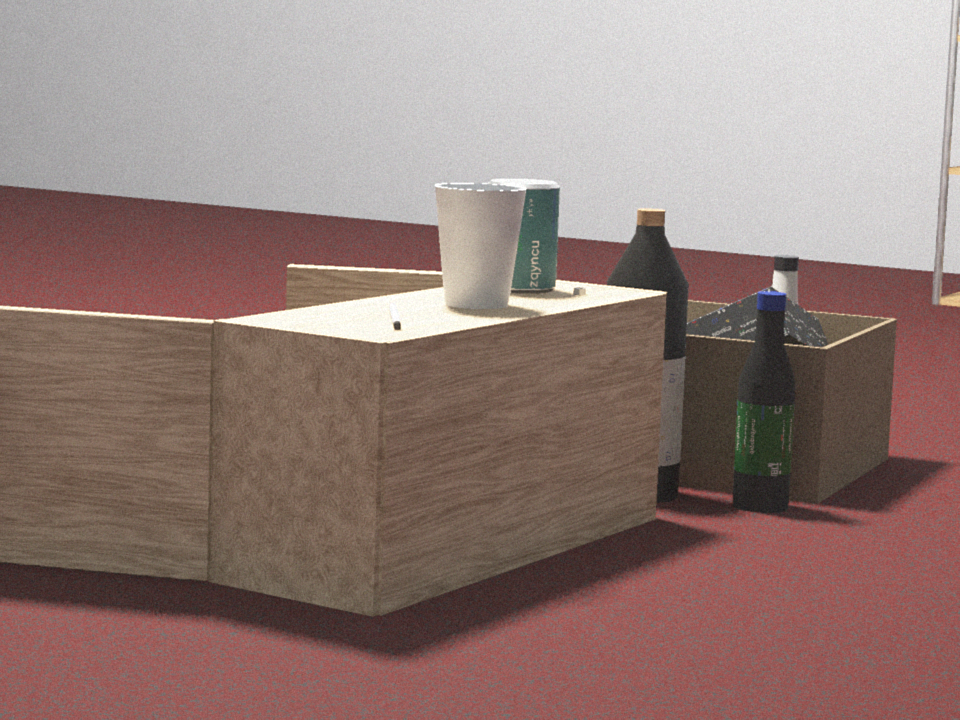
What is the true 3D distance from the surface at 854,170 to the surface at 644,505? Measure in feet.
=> 9.0 feet.
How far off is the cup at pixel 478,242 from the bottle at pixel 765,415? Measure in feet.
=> 1.4 feet.
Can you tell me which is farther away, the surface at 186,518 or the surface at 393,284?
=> The surface at 393,284.
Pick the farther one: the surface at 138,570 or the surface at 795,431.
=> The surface at 795,431.
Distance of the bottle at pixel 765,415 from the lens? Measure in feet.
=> 7.8 feet.
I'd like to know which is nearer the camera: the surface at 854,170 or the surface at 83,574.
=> The surface at 83,574.
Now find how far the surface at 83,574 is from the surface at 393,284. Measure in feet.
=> 1.8 feet.
